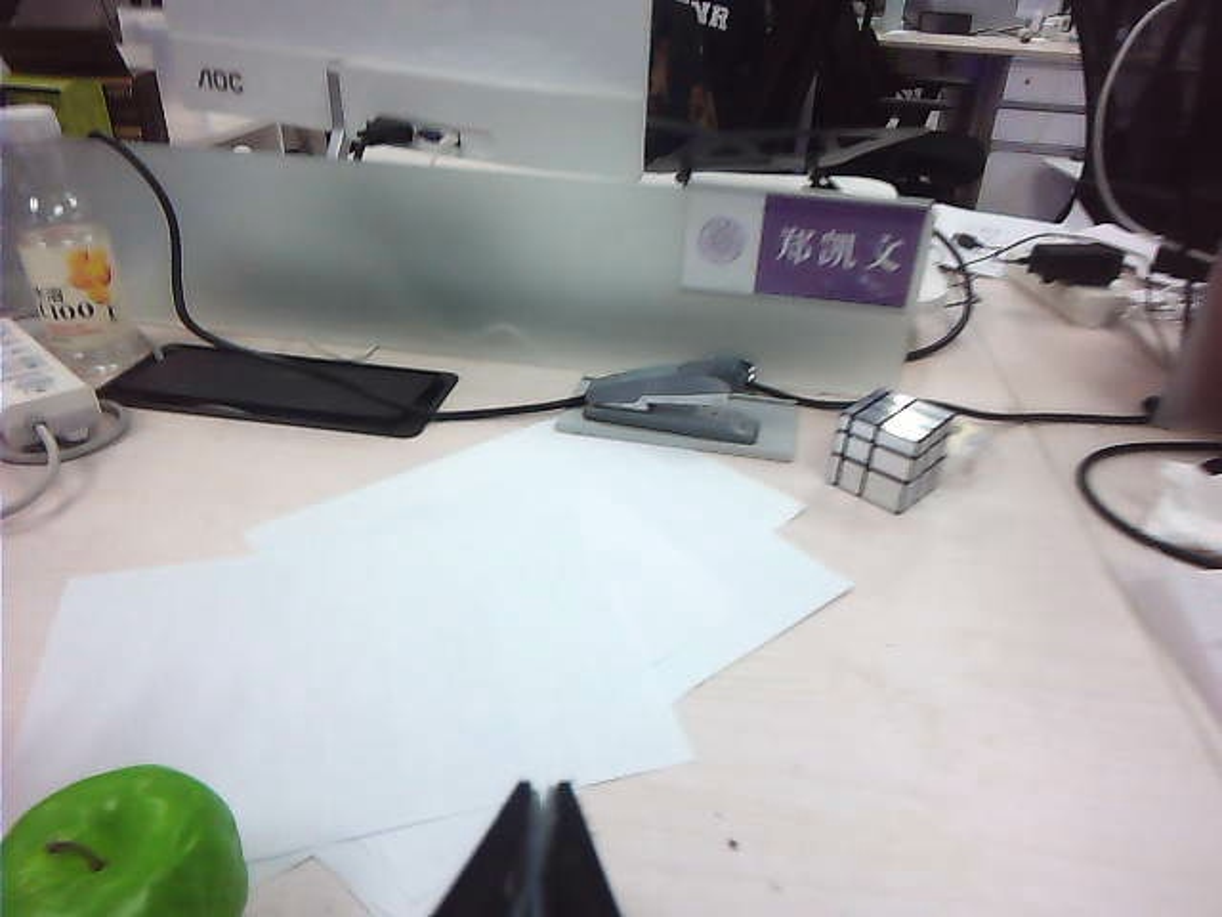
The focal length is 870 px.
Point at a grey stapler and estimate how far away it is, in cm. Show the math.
Pixel: (680, 400)
Edges: (590, 383), (730, 399)
Size in pixels = sqrt((730 - 590)^2 + (399 - 383)^2) = 141 px
Physical size ≈ 10.8 cm
Depth = focal length * physical size / size in pixels = 870 * 10.8 / 141 = 66.6 cm
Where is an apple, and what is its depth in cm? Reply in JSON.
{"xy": [134, 841], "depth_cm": 28.1}
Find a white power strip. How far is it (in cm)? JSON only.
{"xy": [41, 392], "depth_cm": 58.9}
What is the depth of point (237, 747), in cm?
39.7
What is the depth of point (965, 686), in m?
0.450
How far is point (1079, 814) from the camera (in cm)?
38.5
